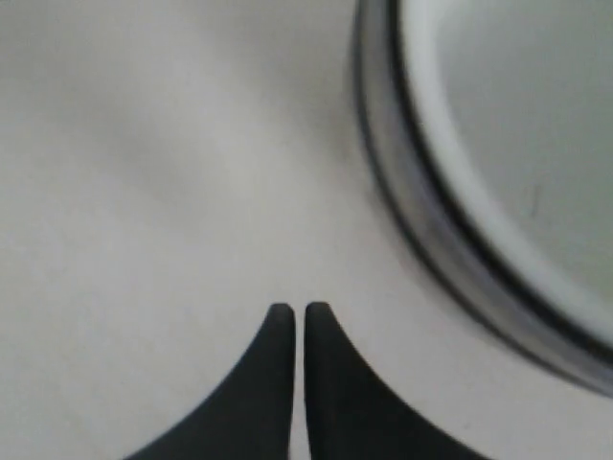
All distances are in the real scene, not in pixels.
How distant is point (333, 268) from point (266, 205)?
3.1 cm

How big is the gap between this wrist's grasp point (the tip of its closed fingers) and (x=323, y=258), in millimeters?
40

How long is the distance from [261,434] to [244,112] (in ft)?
0.394

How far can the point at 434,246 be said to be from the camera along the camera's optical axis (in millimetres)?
156

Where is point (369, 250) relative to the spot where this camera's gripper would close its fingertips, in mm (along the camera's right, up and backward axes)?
(22, 19, -36)

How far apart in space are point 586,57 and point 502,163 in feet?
0.166

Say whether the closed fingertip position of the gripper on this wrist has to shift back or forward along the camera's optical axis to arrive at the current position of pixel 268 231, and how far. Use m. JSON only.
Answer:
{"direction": "forward", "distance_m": 0.037}

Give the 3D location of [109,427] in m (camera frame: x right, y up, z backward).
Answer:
(-0.060, -0.066, -0.146)

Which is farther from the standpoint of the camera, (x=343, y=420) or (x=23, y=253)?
(x=23, y=253)

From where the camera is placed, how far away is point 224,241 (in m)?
0.157

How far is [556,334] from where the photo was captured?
14.9 cm

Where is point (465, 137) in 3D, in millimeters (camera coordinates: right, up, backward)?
(56, 25, -164)

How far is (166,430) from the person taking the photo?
145mm

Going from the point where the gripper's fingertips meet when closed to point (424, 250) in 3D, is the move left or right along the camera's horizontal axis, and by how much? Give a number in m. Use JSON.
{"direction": "right", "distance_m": 0.040}

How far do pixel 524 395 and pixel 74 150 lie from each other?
167mm

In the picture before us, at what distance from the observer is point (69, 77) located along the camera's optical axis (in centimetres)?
16.6

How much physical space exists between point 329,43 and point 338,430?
5.40 inches

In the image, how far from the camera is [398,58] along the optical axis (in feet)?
0.551

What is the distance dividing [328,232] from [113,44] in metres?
0.101

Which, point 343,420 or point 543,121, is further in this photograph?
point 543,121

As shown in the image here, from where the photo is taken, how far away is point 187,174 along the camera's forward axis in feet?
0.526

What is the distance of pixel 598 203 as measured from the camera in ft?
0.526

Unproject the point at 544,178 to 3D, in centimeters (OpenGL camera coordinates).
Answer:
(8.1, 1.1, -16.2)

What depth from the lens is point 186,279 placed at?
15.4 cm
